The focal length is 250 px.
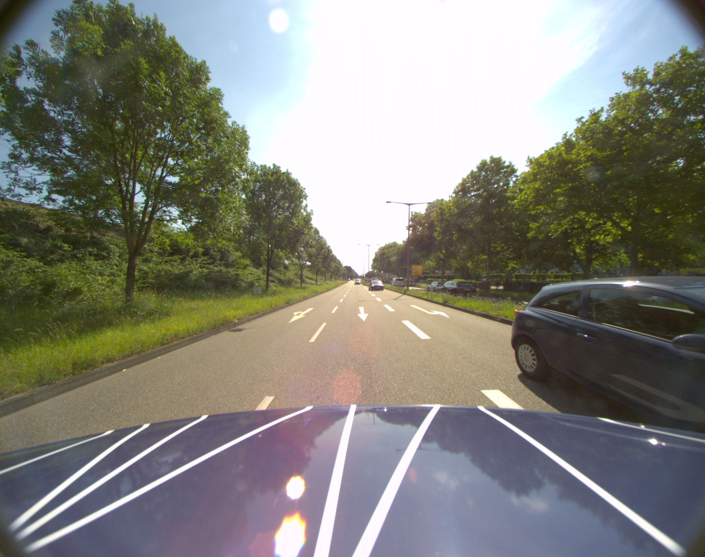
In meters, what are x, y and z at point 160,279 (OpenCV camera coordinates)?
(-11.88, -0.10, 15.19)

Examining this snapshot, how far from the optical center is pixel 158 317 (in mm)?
9522

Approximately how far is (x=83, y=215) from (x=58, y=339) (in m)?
3.03

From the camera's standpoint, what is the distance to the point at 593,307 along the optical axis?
273cm

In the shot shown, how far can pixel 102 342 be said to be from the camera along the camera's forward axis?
544cm

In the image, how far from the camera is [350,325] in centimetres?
939

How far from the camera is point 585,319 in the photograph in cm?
281

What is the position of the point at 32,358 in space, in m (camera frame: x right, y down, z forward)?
(-5.43, 1.31, 4.18)

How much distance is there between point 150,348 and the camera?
18.1ft

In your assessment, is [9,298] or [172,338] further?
[9,298]

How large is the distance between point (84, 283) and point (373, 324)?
1304cm

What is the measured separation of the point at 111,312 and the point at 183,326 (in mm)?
3737

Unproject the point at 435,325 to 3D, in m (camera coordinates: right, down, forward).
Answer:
(2.86, 1.56, 8.71)

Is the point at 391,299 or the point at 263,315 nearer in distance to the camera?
the point at 263,315

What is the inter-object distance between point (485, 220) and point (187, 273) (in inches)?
1049

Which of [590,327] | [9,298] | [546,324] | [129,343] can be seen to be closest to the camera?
[590,327]

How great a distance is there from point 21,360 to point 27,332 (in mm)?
2798

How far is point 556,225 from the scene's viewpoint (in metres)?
16.4

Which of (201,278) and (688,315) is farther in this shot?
(201,278)

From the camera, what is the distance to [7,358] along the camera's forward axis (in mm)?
4097

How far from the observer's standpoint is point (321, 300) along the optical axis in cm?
2047

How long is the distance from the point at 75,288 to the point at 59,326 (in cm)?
468

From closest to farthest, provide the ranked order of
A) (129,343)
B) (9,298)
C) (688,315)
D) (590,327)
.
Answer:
(688,315) < (590,327) < (129,343) < (9,298)
